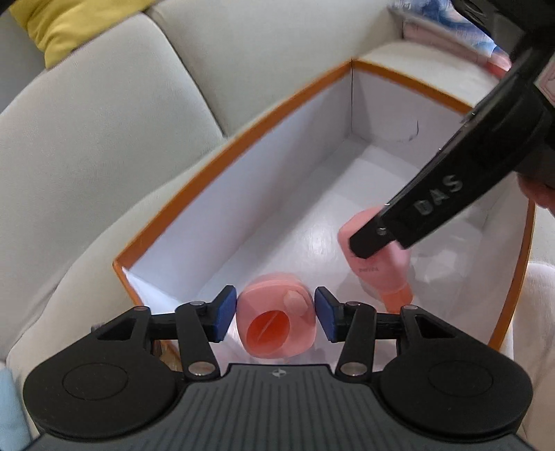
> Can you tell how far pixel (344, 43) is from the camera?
45.0 centimetres
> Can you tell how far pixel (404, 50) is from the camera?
43.9 centimetres
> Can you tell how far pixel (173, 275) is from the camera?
20.8 centimetres
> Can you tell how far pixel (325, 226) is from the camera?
24.8 centimetres
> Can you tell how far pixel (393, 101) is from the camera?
23.0 centimetres
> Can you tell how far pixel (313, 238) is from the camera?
24.5 centimetres
